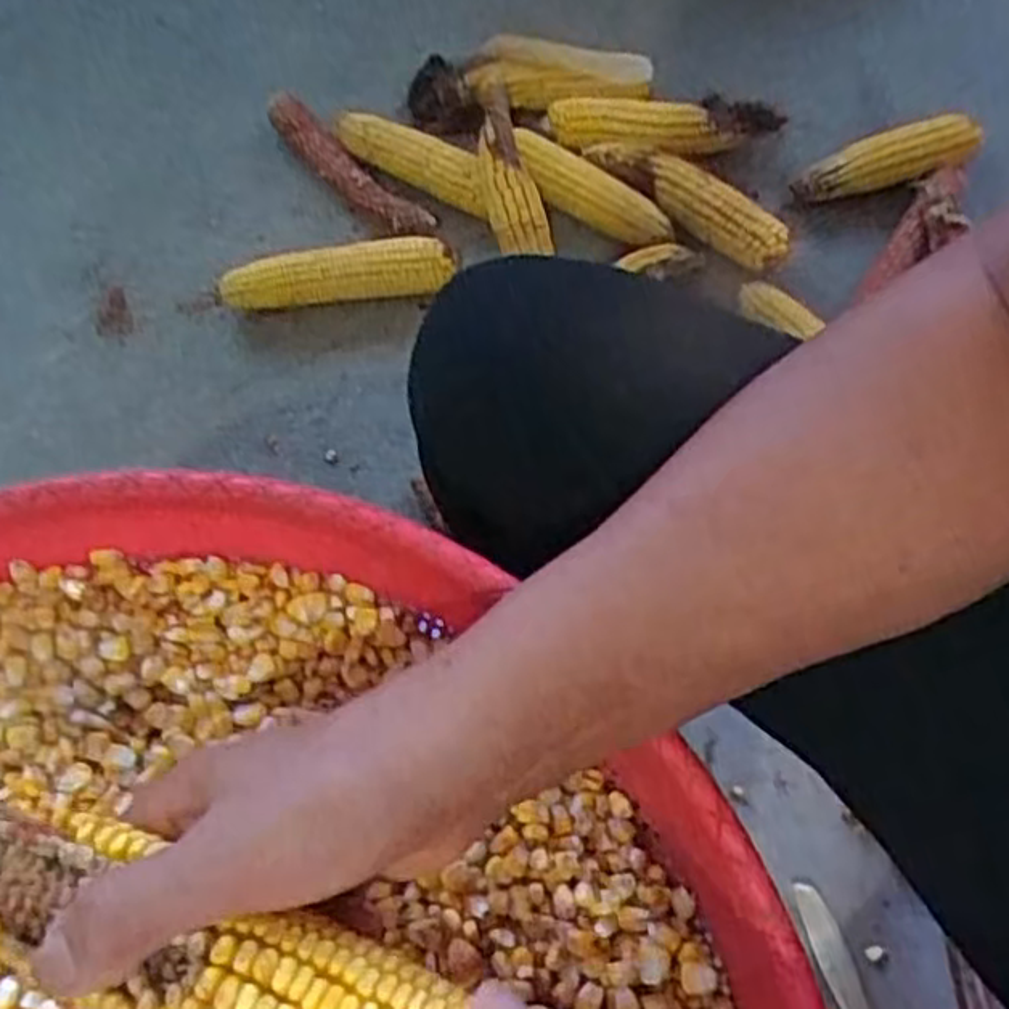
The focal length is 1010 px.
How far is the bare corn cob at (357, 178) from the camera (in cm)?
92.8
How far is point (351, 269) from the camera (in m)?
0.870
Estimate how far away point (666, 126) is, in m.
0.915
